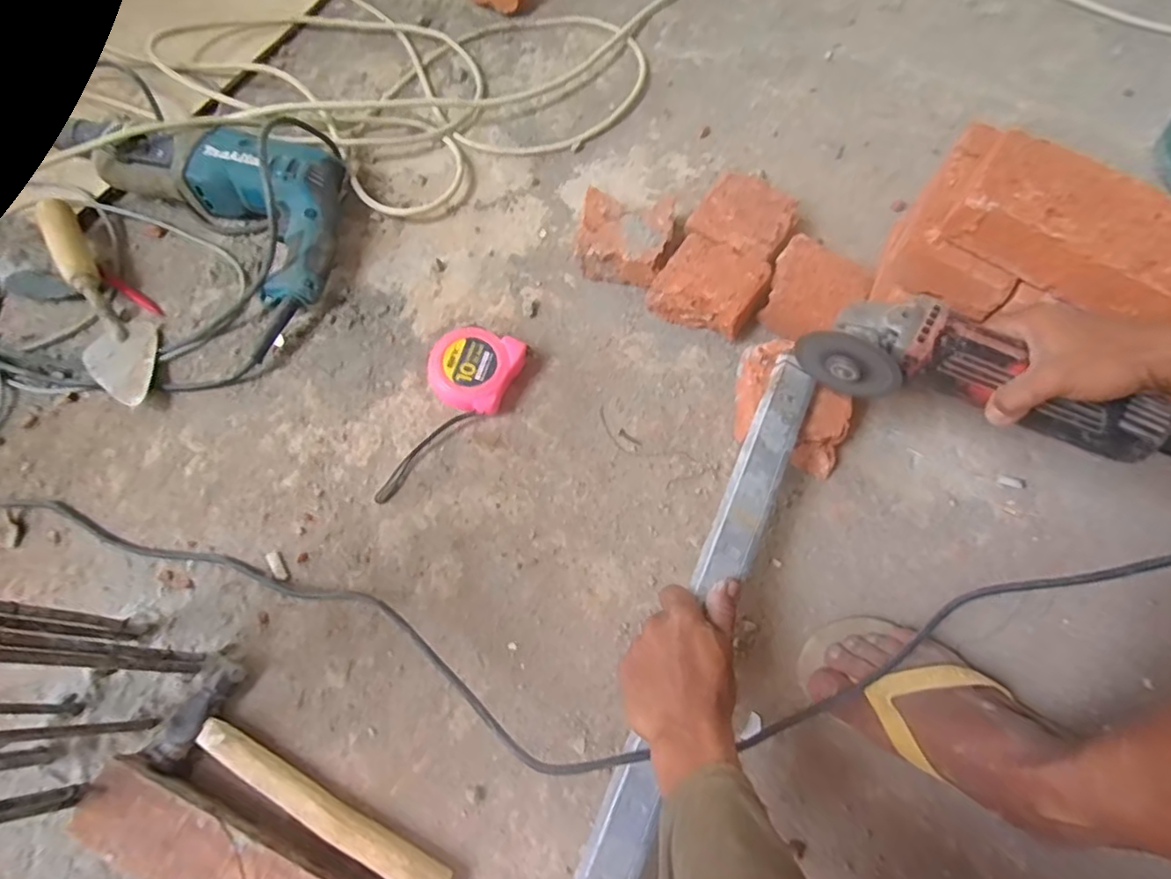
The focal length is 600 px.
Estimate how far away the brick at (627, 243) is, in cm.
68.5
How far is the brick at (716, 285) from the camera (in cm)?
65.7
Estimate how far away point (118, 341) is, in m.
0.60
